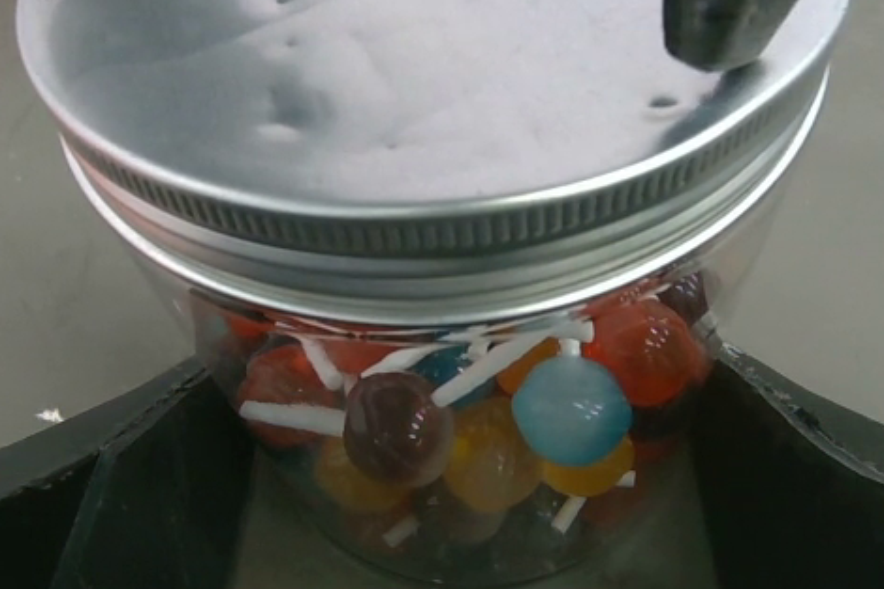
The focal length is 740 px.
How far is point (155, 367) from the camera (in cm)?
15.9
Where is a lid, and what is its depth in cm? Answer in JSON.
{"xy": [341, 47], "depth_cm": 6.1}
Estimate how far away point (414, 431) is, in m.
0.082
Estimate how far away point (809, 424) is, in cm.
9.5
